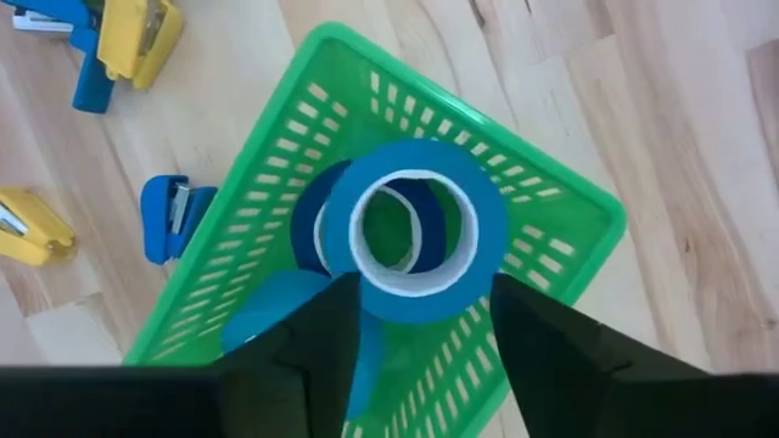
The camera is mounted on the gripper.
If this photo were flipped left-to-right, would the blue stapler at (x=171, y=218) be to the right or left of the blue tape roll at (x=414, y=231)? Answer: Right
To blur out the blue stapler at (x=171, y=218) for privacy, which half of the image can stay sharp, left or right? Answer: Right
